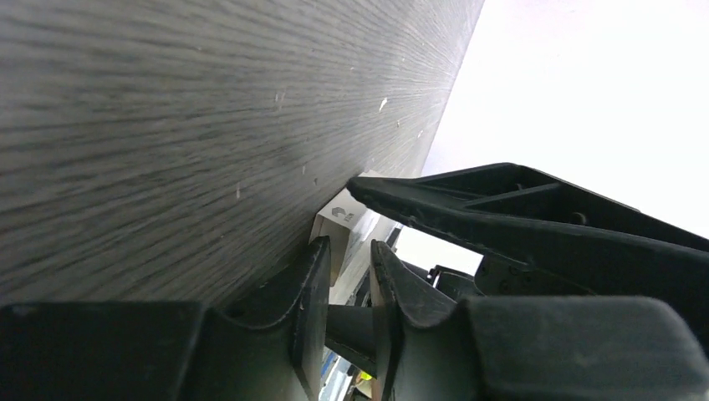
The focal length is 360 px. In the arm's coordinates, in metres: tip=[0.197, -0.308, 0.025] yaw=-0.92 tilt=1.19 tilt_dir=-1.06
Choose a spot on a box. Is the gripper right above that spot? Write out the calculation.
Box: pixel (339, 220)
Spot straight below the gripper: (346, 245)
Gap right in the image ≈ 0.005 m
Gap up in the image ≈ 0.009 m
Image right, in the arm's axes = (cos(yaw), sin(yaw)) = (cos(-0.92), sin(-0.92)) = (0.606, -0.796)
Image up, in the arm's axes = (-sin(yaw), cos(yaw)) = (0.796, 0.606)
Move = gap right × image right + gap up × image up = 0.005 × (0.606, -0.796) + 0.009 × (0.796, 0.606) = (0.010, 0.001) m
Target = tip + move = (0.197, -0.308) + (0.010, 0.001) = (0.207, -0.307) m
Distance to move = √(0.010² + 0.001²) = 0.010 m
Lined up (within 0.02 m)? 0.010 < 0.02, so yes
